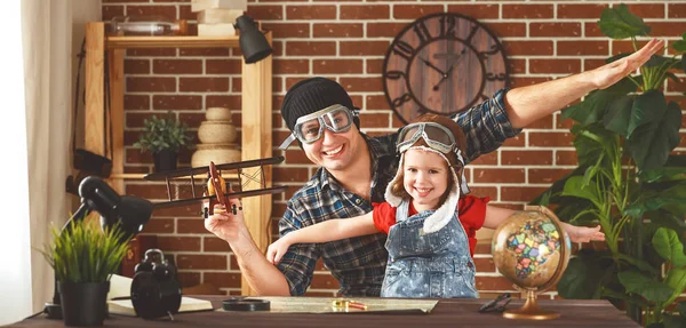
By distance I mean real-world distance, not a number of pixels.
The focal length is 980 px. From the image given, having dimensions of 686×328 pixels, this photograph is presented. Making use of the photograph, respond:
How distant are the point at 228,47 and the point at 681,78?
2.04m

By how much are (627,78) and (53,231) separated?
2931mm

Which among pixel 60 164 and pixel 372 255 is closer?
pixel 372 255

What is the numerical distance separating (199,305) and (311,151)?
863 millimetres

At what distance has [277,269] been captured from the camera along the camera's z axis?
2.81 meters

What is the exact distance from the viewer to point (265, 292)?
274 cm

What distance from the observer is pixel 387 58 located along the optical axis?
14.5 ft

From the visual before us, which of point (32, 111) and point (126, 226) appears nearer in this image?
point (126, 226)

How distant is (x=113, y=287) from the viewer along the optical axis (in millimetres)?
2219

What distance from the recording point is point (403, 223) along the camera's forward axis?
2.61m

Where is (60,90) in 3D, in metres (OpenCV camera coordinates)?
(-1.13, -0.29, 3.91)

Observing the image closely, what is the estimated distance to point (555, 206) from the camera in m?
4.47

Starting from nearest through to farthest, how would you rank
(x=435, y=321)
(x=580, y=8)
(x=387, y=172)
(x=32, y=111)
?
1. (x=435, y=321)
2. (x=387, y=172)
3. (x=32, y=111)
4. (x=580, y=8)

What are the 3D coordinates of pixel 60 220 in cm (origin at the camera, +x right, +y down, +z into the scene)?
(-114, 22, 393)

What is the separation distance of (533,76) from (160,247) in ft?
6.16

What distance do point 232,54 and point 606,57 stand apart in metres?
1.70

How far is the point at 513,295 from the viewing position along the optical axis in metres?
4.51

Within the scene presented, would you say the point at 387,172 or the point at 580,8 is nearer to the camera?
the point at 387,172

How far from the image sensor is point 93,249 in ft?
6.08

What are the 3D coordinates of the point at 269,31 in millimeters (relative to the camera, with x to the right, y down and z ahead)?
(-322, -580, 4281)

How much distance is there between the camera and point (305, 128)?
284 cm

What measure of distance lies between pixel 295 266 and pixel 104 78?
1749 mm

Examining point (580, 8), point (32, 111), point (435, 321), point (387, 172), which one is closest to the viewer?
point (435, 321)
